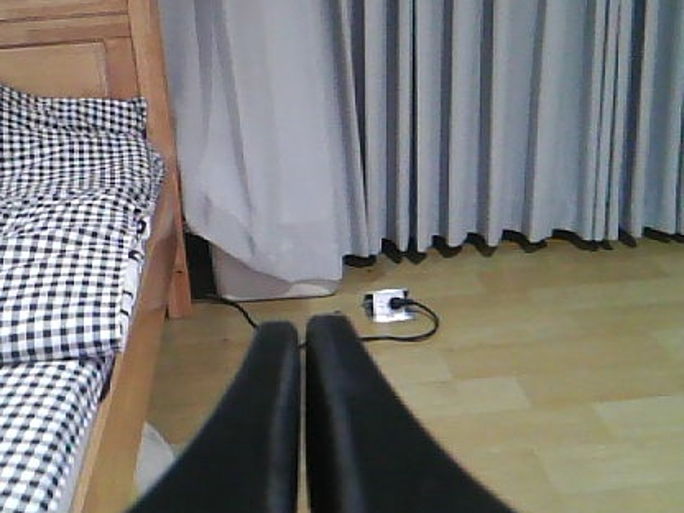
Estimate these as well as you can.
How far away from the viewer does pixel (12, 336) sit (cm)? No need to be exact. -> 105 cm
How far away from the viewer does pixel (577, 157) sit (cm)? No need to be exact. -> 235 cm
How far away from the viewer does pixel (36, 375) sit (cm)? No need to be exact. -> 103 cm
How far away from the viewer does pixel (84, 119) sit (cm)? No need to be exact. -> 183 cm
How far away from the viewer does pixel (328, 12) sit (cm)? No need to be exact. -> 205 cm
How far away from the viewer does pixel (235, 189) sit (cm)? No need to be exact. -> 205 cm
